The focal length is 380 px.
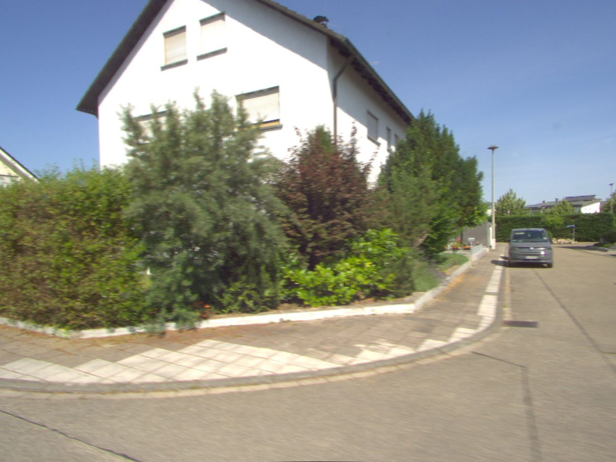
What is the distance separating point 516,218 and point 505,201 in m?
12.0

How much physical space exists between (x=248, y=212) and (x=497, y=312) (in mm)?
5315

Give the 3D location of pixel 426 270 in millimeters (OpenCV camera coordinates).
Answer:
(2905, 926, 9204)

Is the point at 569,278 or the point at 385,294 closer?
the point at 385,294

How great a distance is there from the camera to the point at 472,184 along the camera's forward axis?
38.4ft

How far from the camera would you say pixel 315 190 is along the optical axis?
6882 millimetres

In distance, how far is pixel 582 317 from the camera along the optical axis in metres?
6.84

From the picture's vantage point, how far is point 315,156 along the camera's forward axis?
28.5 feet

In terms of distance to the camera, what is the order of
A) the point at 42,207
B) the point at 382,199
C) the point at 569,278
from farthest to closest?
1. the point at 569,278
2. the point at 382,199
3. the point at 42,207

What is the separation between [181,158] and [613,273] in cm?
1730

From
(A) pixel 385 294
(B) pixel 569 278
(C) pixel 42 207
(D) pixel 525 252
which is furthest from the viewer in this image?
(D) pixel 525 252

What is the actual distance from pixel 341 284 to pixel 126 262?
11.9ft

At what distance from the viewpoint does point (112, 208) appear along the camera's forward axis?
5226mm

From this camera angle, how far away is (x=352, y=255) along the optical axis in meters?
7.63

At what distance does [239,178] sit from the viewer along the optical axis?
19.4ft

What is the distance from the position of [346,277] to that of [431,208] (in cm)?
332

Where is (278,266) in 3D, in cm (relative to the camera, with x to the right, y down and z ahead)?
(-51, 59, 654)

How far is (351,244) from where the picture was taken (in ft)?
25.1

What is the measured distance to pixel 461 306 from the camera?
26.2 ft

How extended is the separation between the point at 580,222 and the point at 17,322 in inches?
2625

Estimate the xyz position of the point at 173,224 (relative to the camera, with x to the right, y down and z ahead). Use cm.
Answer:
(-194, -9, 549)

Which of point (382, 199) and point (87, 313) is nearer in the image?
point (87, 313)

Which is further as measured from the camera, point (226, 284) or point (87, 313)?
point (226, 284)
